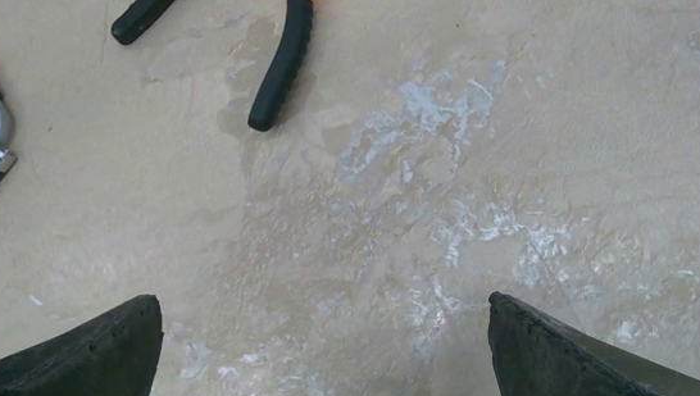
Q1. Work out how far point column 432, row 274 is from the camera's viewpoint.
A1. About 0.217 m from the camera.

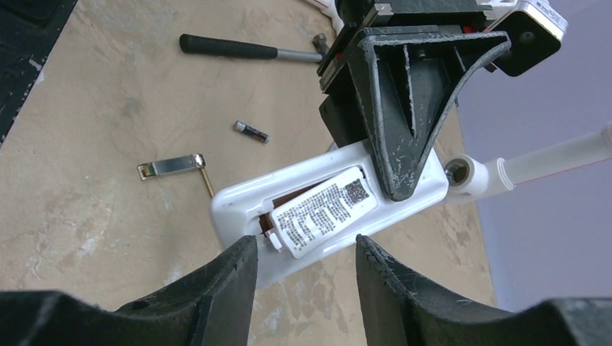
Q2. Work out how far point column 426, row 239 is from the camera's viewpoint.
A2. About 0.540 m from the camera.

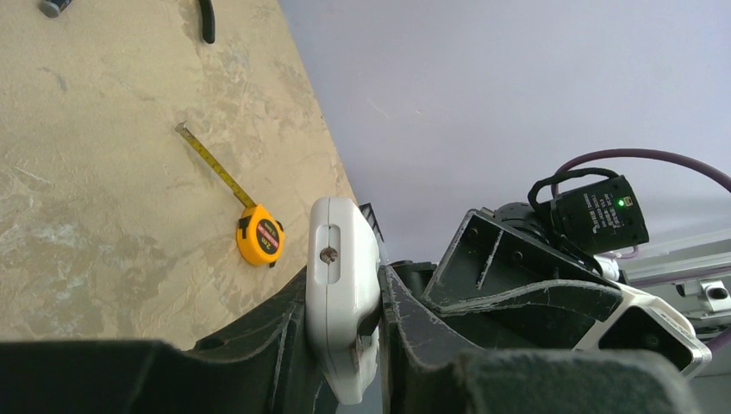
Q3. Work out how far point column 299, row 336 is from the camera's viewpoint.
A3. About 0.089 m from the camera.

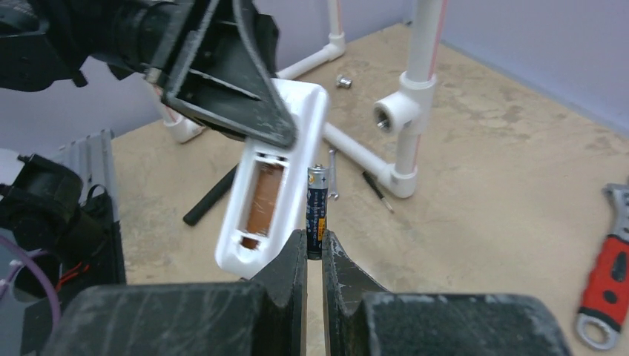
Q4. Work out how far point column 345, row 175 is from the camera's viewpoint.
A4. About 0.486 m from the camera.

